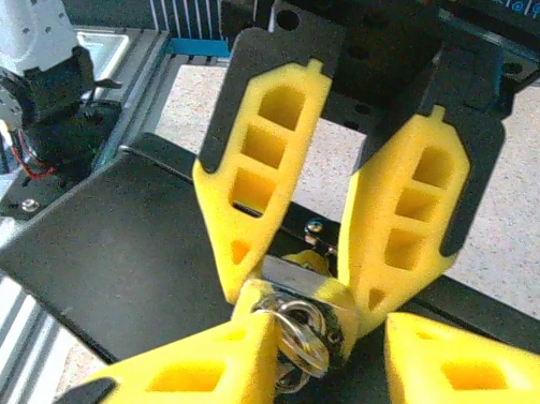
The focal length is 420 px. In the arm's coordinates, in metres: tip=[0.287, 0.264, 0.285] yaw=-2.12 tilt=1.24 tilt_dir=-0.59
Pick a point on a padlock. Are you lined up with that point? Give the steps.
Padlock: pixel (300, 279)
Where the gripper would land if it went straight down: (327, 346)
Offset right in the picture: about -0.007 m
Offset up in the picture: about 0.019 m
Picture right, in the arm's axes = (cos(yaw), sin(yaw)) = (cos(-2.12), sin(-2.12)) = (-0.522, -0.853)
Picture up, in the arm's axes = (-sin(yaw), cos(yaw)) = (0.853, -0.522)
Move = offset right * picture right + offset up * picture up = -0.007 * (-0.522, -0.853) + 0.019 * (0.853, -0.522) = (0.020, -0.004) m
New position = tip + move = (0.287, 0.264) + (0.020, -0.004) = (0.307, 0.260) m
Distance to move = sqrt(0.020^2 + (-0.004)^2) = 0.02040 m
Lined up (within 0.02 m)? 0.02040 >= 0.02, so no
